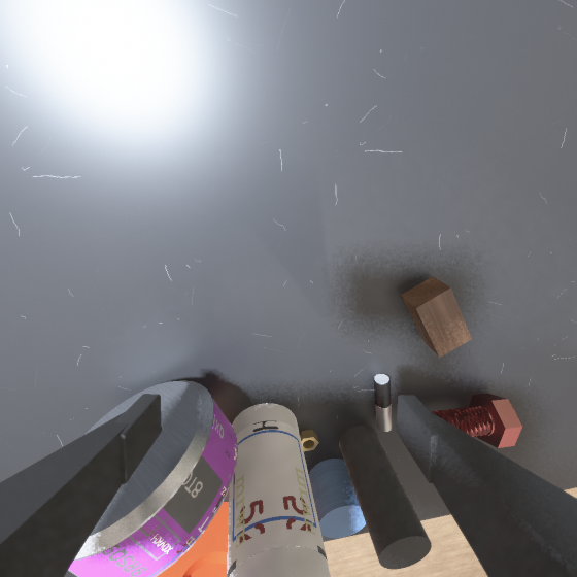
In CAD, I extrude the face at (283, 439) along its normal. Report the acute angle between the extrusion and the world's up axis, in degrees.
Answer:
90
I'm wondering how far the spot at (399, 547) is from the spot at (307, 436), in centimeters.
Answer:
8
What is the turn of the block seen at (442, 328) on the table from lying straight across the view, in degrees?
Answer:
58
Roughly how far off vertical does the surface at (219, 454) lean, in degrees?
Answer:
16
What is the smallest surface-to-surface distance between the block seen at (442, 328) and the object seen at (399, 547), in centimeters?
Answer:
8
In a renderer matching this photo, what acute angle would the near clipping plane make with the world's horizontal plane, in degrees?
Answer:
25
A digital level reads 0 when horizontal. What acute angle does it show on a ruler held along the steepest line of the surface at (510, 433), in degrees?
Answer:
1
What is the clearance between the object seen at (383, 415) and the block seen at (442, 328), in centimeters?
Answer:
3
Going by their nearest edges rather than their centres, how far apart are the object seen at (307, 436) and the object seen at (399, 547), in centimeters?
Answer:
2
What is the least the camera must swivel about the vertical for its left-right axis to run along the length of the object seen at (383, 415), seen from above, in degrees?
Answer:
80
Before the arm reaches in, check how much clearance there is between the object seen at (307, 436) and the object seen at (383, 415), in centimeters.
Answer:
4
